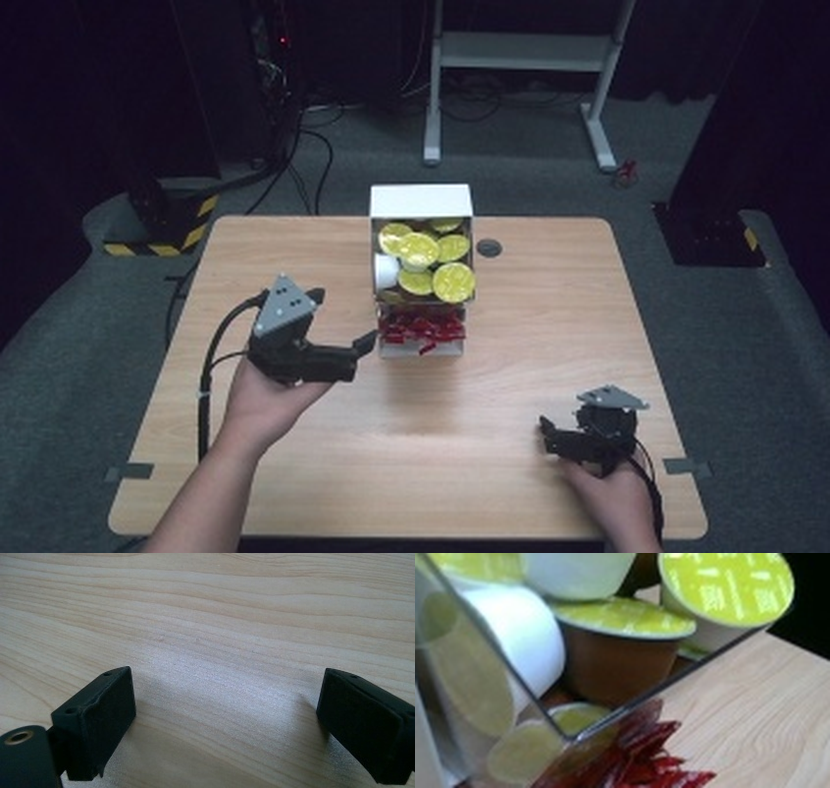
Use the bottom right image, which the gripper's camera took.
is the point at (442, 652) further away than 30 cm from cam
No.
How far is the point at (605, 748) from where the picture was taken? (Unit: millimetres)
Close to 228 mm.
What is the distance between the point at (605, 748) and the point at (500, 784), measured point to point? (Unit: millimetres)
About 52 mm.
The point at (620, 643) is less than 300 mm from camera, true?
Yes.
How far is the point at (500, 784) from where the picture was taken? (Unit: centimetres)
It's roughly 19.6 cm from the lens.
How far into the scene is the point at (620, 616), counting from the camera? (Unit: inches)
Estimated at 7.2 in.
